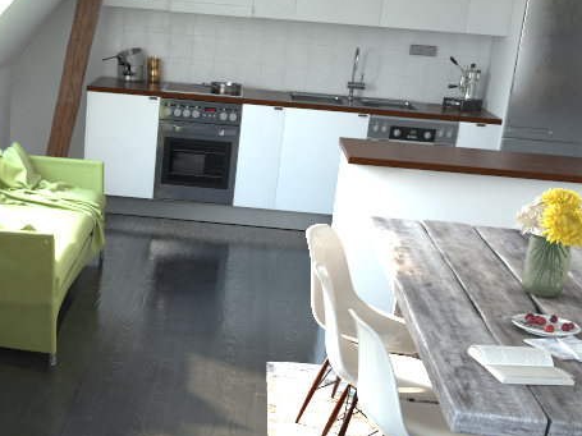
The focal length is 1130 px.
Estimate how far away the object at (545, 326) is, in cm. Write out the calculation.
Edges: (512, 321), (580, 328)
Physical size: about 21.3 cm
Size in pixels = sqrt((580 - 512)^2 + (328 - 321)^2) = 68 px
Depth = focal length * physical size / size in pixels = 1130 * 21.3 / 68 = 354.0 cm
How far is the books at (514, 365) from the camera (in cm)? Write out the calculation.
Edges: (468, 349), (573, 383)
Physical size: about 30.8 cm
Size in pixels = sqrt((573 - 468)^2 + (383 - 349)^2) = 110 px
Depth = focal length * physical size / size in pixels = 1130 * 30.8 / 110 = 316.4 cm
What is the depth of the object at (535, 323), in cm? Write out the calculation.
Edges: (509, 320), (568, 327)
Physical size: about 18.2 cm
Size in pixels = sqrt((568 - 509)^2 + (327 - 320)^2) = 59 px
Depth = focal length * physical size / size in pixels = 1130 * 18.2 / 59 = 348.6 cm
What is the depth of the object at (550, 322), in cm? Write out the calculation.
Edges: (524, 321), (578, 328)
Physical size: about 17.1 cm
Size in pixels = sqrt((578 - 524)^2 + (328 - 321)^2) = 54 px
Depth = focal length * physical size / size in pixels = 1130 * 17.1 / 54 = 357.8 cm
